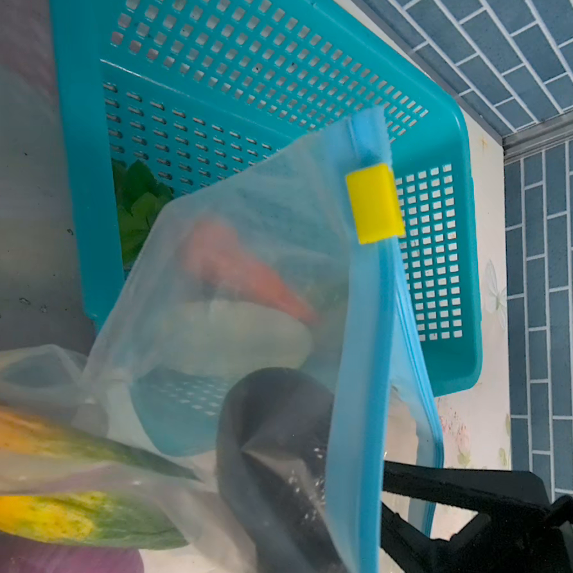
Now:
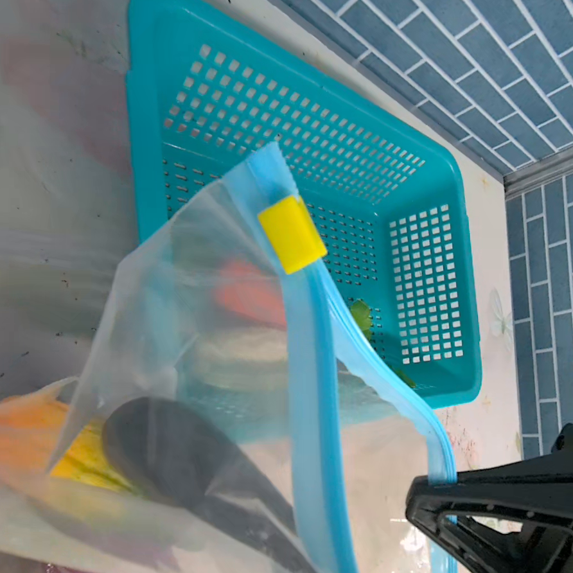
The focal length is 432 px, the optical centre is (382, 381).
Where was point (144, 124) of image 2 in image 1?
[74, 25]
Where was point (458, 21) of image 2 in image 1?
out of view
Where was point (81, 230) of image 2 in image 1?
[2, 172]
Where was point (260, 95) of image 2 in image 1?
[235, 8]
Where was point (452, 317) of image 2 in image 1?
[451, 292]
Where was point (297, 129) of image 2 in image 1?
[281, 59]
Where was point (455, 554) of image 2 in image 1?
moved
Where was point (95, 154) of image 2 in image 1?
[19, 72]
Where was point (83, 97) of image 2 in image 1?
out of view
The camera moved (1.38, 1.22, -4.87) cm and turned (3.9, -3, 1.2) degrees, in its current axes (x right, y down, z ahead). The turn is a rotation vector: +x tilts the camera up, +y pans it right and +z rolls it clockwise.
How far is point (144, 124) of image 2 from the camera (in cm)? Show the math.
In image 1: (74, 25)
Lens distortion: small, but non-square pixels can throw off triangulation
Depth ~ 24.6 cm
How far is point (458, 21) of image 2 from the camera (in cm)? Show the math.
In image 1: out of view, so can't triangulate
Depth ~ 50.9 cm
